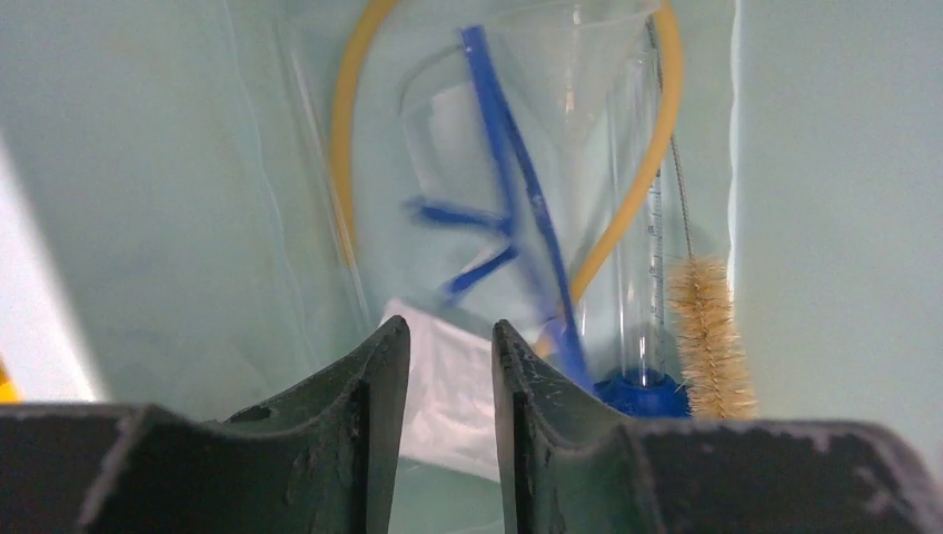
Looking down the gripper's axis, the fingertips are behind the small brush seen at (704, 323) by 32 mm.
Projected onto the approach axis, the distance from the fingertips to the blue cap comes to 18 mm.
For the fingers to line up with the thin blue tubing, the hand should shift 35 mm right.
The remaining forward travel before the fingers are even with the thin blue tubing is 83 mm.
